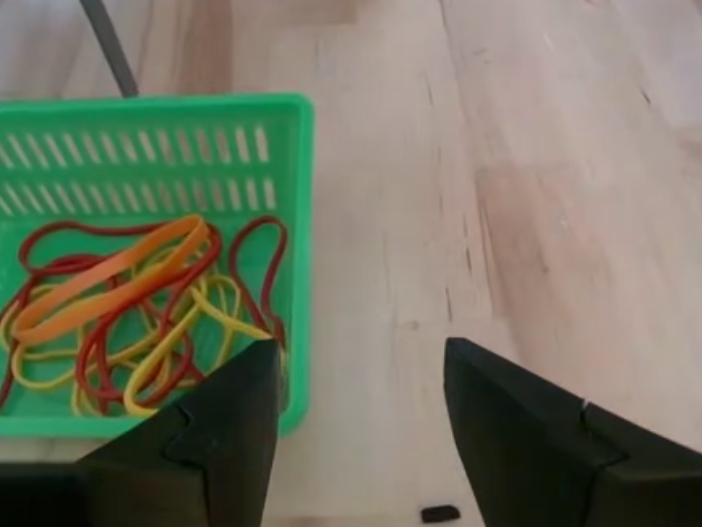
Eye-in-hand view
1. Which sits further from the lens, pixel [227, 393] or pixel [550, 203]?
Pixel [550, 203]
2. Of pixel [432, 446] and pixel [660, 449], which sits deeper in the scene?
Pixel [432, 446]
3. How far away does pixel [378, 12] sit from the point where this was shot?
0.291 meters
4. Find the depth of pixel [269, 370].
0.089 meters
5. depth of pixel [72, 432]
0.122 meters
